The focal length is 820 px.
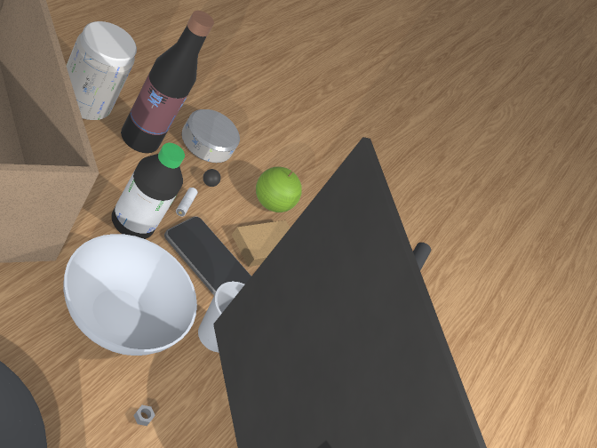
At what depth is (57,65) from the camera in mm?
956

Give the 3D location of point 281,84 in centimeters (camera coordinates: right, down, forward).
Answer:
(-3.1, -24.8, 145.0)

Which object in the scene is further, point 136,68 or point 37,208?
point 136,68

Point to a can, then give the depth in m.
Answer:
(210, 135), 1.219 m

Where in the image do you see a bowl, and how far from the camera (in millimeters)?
(129,294), 1010 millimeters

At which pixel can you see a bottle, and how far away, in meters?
(166,87), 1.089 meters

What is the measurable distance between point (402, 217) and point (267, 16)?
0.49m

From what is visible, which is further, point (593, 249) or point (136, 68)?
point (593, 249)

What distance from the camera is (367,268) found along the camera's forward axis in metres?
0.67

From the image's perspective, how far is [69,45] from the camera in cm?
123.9

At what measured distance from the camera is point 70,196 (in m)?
0.90

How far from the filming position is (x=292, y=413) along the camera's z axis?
74.2 centimetres

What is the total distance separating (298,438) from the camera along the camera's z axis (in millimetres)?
730

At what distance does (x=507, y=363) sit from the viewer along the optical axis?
129.0 centimetres

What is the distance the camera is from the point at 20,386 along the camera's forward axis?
0.85 meters

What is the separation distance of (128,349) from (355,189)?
14.03 inches

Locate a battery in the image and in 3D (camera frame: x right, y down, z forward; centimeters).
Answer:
[187, 202], at (-15.6, -3.1, 114.0)

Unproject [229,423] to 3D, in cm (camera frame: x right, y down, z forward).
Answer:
(-8.2, 23.8, 97.4)

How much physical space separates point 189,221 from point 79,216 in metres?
0.15

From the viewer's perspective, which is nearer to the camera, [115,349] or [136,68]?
[115,349]

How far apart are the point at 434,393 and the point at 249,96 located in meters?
0.88
